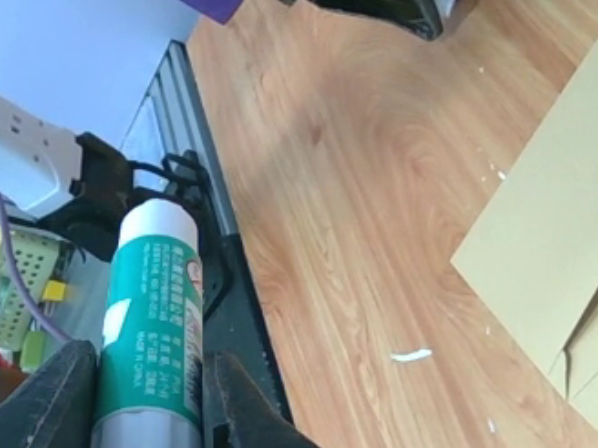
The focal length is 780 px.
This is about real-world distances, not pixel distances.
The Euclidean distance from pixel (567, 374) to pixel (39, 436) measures 29.5 cm.
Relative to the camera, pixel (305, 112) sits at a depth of 61.3 cm.
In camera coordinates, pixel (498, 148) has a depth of 42.6 cm.
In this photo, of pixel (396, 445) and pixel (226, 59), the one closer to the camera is pixel (396, 445).
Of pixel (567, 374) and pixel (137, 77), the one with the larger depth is pixel (137, 77).
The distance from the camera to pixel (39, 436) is 9.4 cm.
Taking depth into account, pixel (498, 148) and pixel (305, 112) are 21.6 cm apart.
